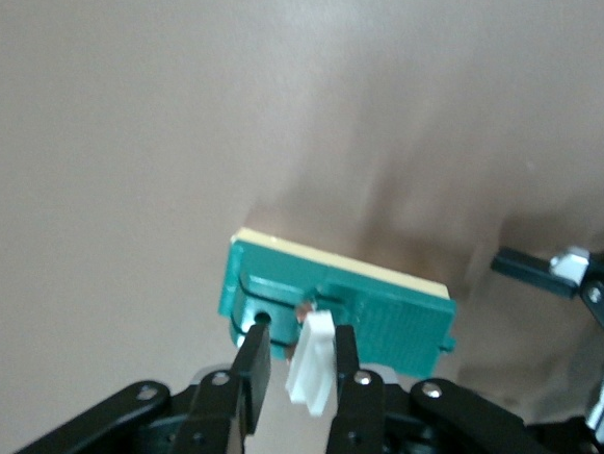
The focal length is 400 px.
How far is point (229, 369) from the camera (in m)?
0.126
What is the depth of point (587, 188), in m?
0.194
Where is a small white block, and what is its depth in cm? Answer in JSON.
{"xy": [310, 378], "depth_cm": 16.0}
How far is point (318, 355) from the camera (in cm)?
15.6
